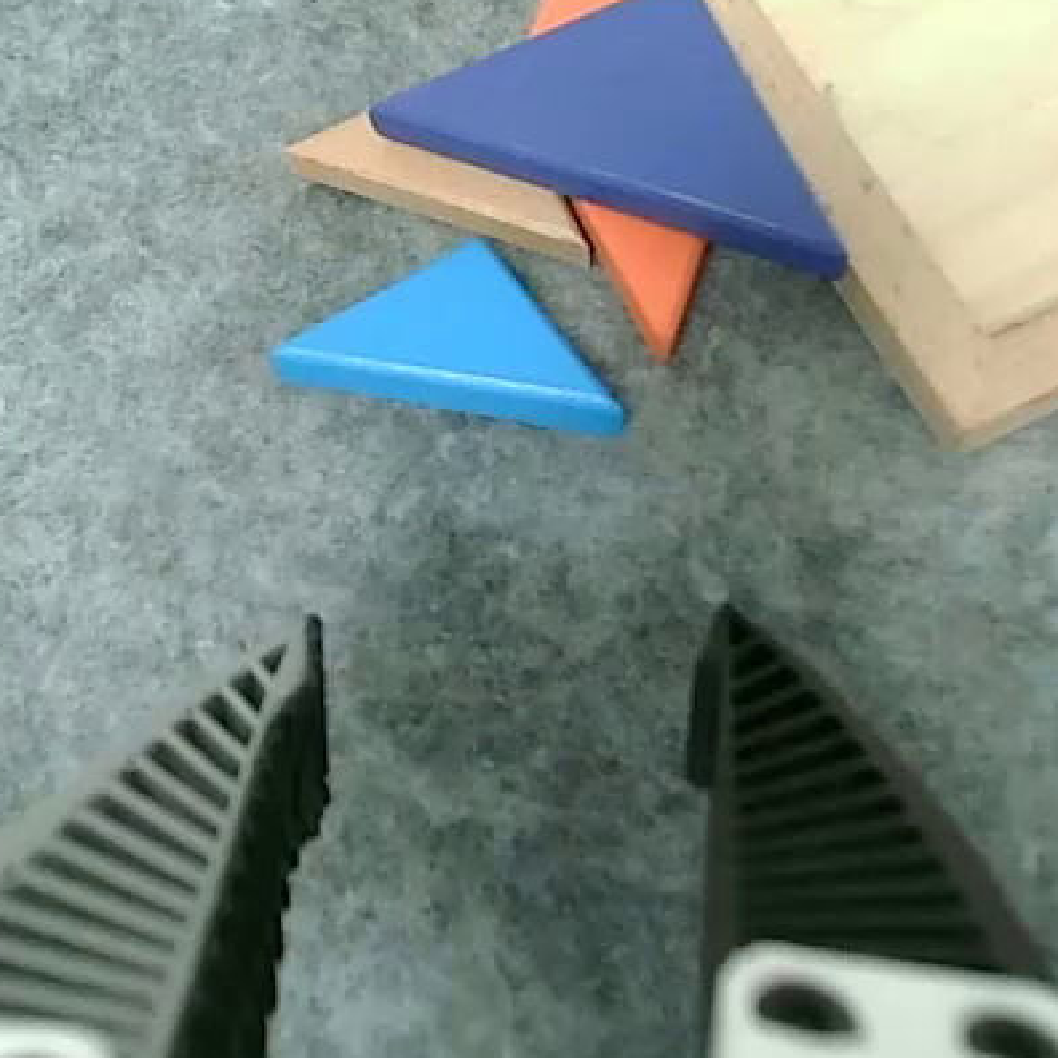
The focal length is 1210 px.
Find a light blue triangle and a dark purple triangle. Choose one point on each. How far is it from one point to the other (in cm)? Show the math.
Light blue triangle: pixel (466, 340), depth: about 14.9 cm
Dark purple triangle: pixel (626, 116), depth: about 14.4 cm
Offset in the image plane: about 3.2 cm
Depth offset = 14.9 - 14.4 = 0.5 cm
Total distance = sqrt(offset in the image plane^2 + depth offset^2) = sqrt(3.2^2 + 0.5^2) = 3.2 cm
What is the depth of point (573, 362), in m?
0.145
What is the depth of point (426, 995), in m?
0.137
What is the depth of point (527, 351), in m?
0.146
